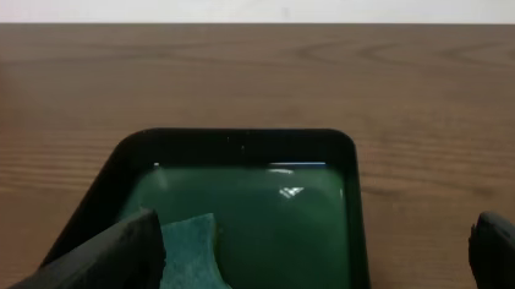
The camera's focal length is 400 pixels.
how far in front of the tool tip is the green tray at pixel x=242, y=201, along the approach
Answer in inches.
Approximately 6.7 inches.
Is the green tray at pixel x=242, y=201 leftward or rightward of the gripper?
Left.
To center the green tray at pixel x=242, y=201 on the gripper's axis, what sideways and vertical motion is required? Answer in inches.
Left: 2.3 inches / down: 5.6 inches.
